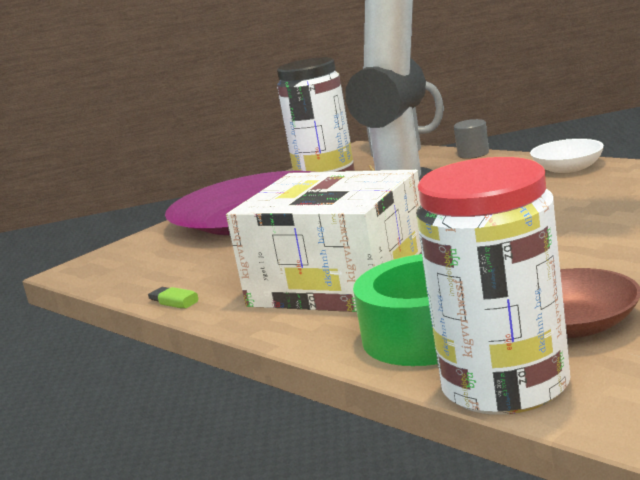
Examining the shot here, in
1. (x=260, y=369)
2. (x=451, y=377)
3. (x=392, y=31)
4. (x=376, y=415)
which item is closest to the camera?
(x=451, y=377)

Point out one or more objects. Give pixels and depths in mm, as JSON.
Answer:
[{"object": "jar", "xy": [494, 284], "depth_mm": 605}, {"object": "box", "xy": [322, 236], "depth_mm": 827}]

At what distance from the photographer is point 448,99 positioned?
4632mm

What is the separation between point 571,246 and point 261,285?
0.286m

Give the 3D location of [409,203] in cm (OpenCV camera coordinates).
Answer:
(8.0, -3.3, 87.9)

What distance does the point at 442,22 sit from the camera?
451.6cm

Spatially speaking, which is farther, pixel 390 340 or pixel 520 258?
pixel 390 340

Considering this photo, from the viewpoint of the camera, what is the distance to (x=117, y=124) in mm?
4485

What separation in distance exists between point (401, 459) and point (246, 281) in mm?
1408

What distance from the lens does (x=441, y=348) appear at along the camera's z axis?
650 millimetres

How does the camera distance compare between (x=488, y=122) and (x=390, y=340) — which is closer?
(x=390, y=340)

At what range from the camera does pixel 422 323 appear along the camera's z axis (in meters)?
0.714

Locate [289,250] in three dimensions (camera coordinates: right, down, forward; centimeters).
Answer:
(-2.6, 0.9, 84.8)

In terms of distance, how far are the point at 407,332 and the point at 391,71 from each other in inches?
15.04

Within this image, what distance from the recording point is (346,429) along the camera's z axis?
7.729 feet

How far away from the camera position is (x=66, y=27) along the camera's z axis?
432.8 centimetres

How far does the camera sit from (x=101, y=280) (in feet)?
3.387

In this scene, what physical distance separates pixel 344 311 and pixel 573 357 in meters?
0.218
